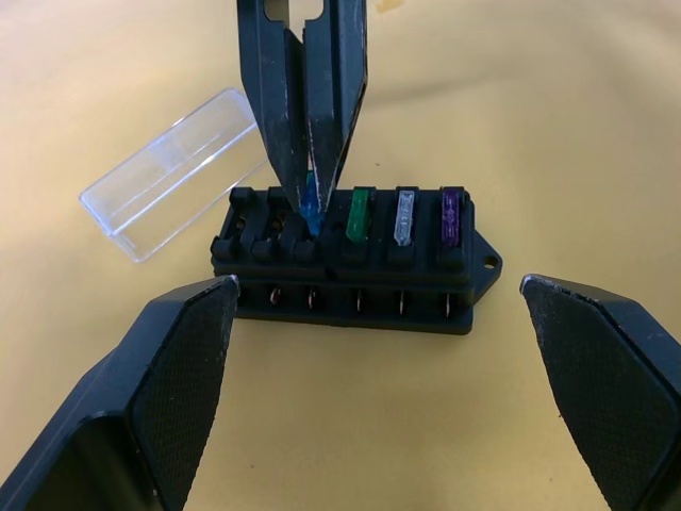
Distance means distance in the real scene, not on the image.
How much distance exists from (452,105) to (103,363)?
19.8cm

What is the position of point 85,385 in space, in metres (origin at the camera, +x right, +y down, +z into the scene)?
(-0.037, 0.019, 0.061)

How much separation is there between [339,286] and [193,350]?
0.087 meters

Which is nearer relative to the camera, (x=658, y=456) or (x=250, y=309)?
(x=658, y=456)

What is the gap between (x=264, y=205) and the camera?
0.568 feet

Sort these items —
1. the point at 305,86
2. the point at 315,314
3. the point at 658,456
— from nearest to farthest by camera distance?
the point at 658,456 < the point at 305,86 < the point at 315,314

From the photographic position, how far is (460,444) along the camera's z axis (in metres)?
0.131

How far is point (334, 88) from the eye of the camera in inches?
4.52

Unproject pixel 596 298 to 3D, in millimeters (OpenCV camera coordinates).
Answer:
(47, 8, 76)

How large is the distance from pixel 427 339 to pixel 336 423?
0.144 feet

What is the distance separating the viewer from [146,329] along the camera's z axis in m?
0.068

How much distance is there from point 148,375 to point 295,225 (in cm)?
10.8

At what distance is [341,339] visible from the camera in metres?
0.161

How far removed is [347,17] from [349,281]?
3.37 inches

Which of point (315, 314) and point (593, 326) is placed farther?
point (315, 314)

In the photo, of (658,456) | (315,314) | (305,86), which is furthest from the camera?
(315,314)

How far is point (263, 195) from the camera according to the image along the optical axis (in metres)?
0.178

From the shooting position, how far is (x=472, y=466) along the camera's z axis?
0.413 ft

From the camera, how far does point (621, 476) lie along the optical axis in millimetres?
67

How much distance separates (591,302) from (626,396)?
0.017m

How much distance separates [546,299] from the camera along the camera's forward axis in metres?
0.093

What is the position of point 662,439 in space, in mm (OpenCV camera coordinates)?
(46, 26, 59)

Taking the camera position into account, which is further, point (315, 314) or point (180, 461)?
point (315, 314)
